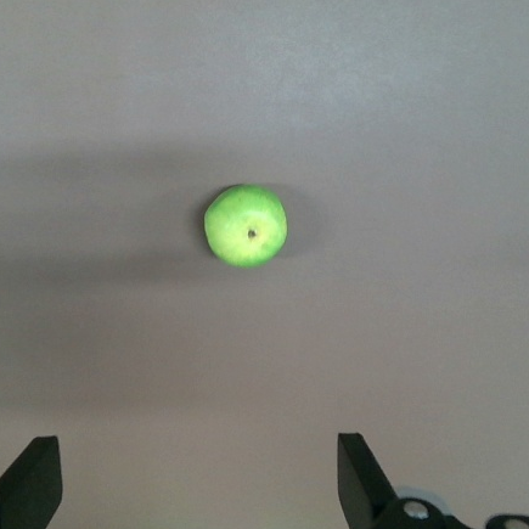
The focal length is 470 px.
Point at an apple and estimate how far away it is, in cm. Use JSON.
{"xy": [245, 221], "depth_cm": 42.2}
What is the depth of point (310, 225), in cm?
48.7
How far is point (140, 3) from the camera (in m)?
0.422
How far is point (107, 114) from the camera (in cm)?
45.4
